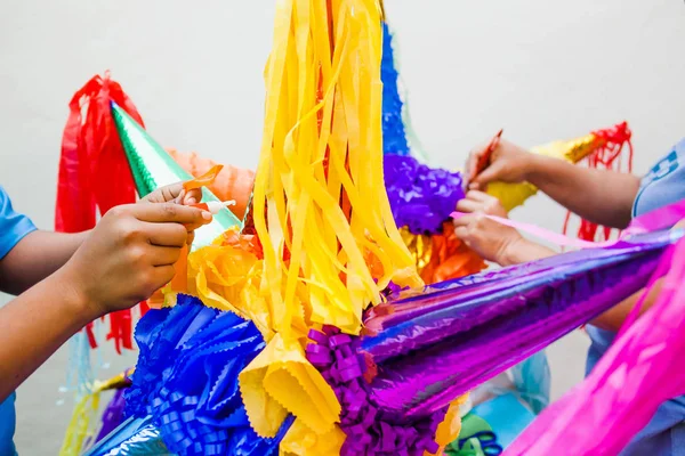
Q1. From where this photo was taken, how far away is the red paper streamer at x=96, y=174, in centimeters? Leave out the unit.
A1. 110.5

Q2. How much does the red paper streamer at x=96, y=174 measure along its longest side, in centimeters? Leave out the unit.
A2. 36.3

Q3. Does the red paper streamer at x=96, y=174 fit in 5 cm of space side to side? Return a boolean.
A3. False

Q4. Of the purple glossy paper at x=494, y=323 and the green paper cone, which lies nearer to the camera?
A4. purple glossy paper

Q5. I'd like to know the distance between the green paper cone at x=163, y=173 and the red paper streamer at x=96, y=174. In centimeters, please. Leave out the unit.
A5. 19.5

